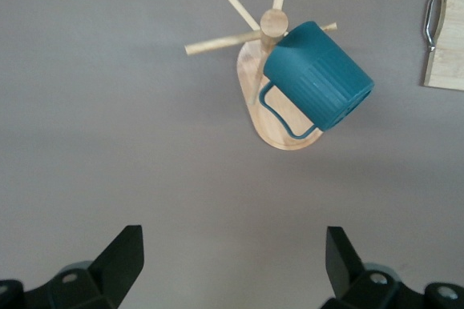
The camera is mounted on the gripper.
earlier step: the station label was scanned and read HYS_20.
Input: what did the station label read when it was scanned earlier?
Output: the station label read HYS_20.
Input: Is the target, the cup at <320, 76>, left or right of where the fingers are?
Output: Right.
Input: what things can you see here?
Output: a teal mug, a wooden mug rack, part of a wooden board with a metal handle, and black gripper fingers
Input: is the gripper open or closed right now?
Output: it's open
Input: how far ahead of the gripper tips is the cup at <320, 76> along its axis
Output: ~141 mm.
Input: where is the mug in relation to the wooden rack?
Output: the mug is hanging on one of the wooden rack's pegs.
